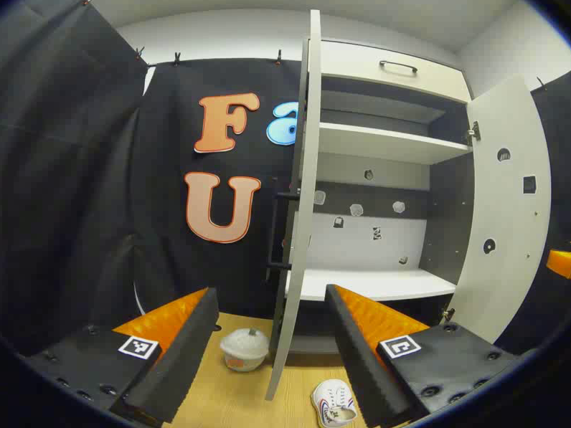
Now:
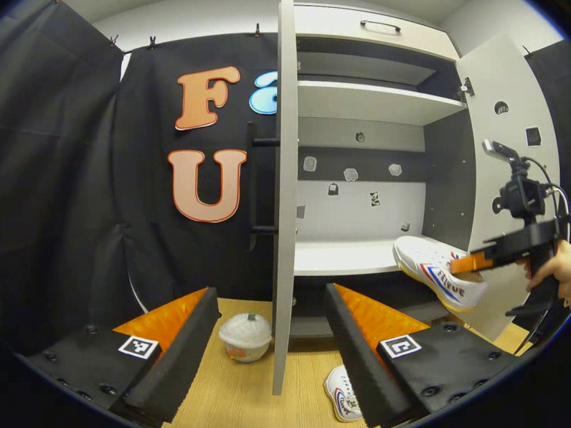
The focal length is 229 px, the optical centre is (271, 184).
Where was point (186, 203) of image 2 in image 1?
[198, 222]
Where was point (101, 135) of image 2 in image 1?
[121, 147]
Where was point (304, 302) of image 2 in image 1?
[301, 323]
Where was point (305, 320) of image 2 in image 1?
[300, 338]
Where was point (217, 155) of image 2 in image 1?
[232, 180]
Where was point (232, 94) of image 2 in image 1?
[251, 122]
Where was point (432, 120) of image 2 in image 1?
[439, 160]
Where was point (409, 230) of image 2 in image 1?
[407, 263]
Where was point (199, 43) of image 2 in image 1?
[223, 66]
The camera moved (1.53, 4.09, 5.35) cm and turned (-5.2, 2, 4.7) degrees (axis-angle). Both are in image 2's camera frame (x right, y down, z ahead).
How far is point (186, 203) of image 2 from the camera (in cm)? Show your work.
In image 1: (198, 222)
Lens distortion: too large to triangulate
Depth by eye ≈ 94.0 cm
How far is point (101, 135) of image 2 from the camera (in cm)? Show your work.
In image 1: (121, 147)
Lens distortion: too large to triangulate
Depth by eye ≈ 89.3 cm
